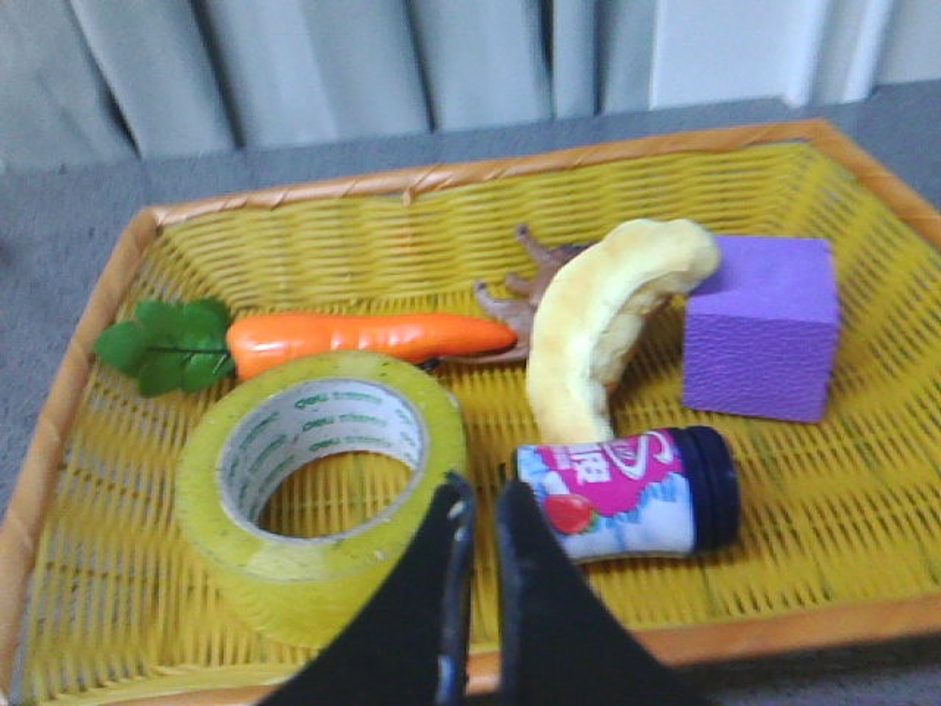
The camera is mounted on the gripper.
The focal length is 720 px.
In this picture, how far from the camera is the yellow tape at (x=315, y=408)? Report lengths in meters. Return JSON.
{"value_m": 0.319}

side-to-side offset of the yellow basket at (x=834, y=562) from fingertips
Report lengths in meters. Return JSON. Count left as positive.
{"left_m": -0.139}

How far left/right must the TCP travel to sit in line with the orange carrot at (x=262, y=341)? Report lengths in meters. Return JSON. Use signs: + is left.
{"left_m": 0.102}

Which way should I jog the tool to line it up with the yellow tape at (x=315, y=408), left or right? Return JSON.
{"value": "left"}

